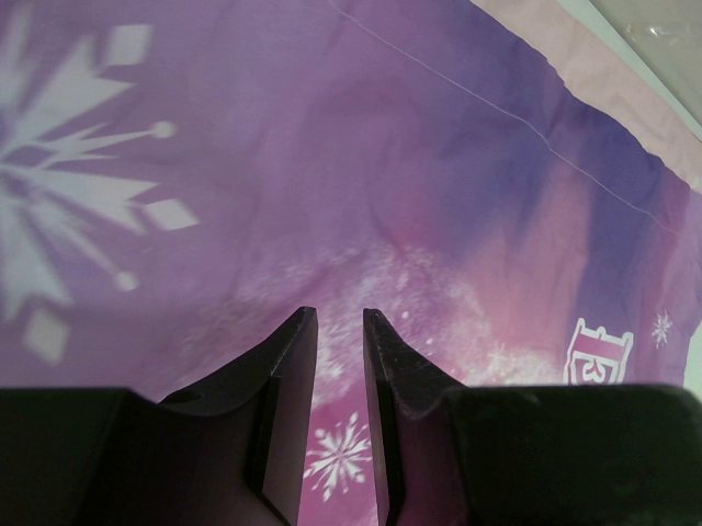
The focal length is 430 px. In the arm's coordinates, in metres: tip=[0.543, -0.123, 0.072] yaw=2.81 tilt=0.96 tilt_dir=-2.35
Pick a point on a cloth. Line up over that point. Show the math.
Cloth: pixel (223, 164)
Going straight down, the gripper lands at: (287, 301)
Error right in the image ≈ -0.027 m
Error up in the image ≈ 0.056 m
Image right, in the arm's axes = (cos(yaw), sin(yaw)) = (cos(2.81), sin(2.81)) = (-0.946, 0.326)
Image up, in the arm's axes = (-sin(yaw), cos(yaw)) = (-0.326, -0.946)
Move = error right × image right + error up × image up = -0.027 × (-0.946, 0.326) + 0.056 × (-0.326, -0.946) = (0.007, -0.062) m
Target = tip + move = (0.543, -0.123) + (0.007, -0.062) = (0.550, -0.185) m
Distance to move = √(0.007² + (-0.062)²) = 0.062 m
Already lined up (within 0.02 m)? 0.062 ≥ 0.02, so no
